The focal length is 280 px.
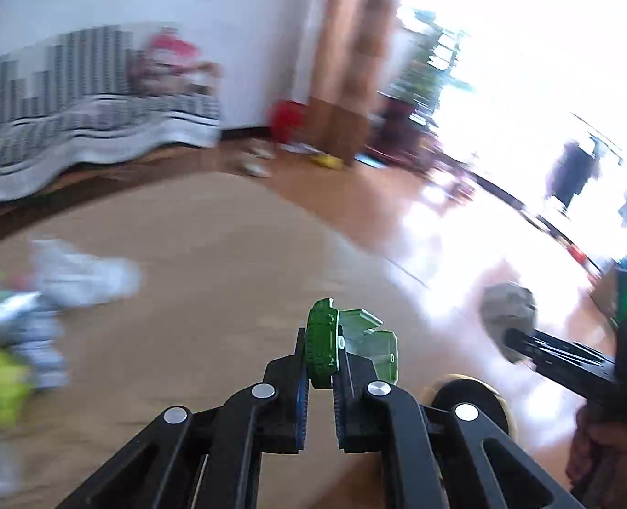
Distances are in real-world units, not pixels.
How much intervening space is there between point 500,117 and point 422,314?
9.351 ft

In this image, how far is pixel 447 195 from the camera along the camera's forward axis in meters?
2.103

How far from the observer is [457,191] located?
207.1 centimetres

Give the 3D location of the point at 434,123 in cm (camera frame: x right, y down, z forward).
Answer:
(112.5, -124.2, 227.9)

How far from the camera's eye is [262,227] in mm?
417

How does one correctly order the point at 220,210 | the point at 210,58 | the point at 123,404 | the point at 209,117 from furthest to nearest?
the point at 210,58, the point at 209,117, the point at 220,210, the point at 123,404

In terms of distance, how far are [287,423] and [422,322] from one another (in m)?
0.307

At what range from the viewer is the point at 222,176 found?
52.5 centimetres

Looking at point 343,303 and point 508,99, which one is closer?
point 343,303

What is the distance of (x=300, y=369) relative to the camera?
0.267 ft

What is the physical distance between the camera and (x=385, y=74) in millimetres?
1648

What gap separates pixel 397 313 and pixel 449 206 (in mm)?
1886

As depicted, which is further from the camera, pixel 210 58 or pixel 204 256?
pixel 210 58

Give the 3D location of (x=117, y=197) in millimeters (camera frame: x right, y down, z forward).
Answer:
(-344, -104, 404)

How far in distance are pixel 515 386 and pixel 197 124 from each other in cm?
162.4

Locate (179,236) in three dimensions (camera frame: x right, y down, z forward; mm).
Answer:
(-186, -26, 362)

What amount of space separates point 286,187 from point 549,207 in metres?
2.720

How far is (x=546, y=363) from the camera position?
0.506 feet

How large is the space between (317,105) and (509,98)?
1.916 meters

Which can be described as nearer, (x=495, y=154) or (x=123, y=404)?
(x=123, y=404)

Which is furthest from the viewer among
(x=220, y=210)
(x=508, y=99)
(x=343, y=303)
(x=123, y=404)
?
(x=508, y=99)

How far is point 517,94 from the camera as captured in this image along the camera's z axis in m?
1.867

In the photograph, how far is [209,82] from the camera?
1034 millimetres
